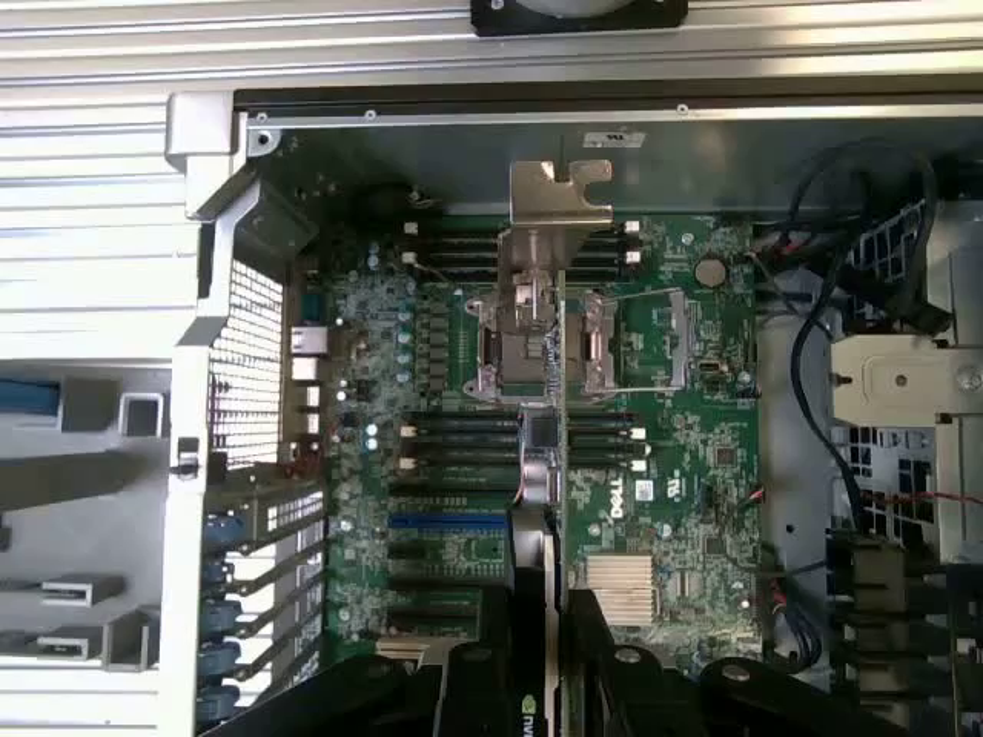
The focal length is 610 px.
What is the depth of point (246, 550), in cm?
29.6
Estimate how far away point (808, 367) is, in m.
0.387
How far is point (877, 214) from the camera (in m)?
0.361
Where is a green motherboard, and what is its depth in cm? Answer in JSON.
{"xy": [656, 510], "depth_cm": 38.9}
